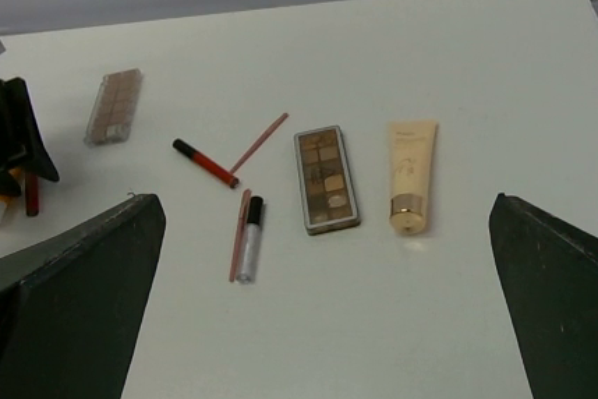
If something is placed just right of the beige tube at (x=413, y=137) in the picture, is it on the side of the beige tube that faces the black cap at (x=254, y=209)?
no
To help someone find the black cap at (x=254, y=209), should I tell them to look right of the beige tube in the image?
no
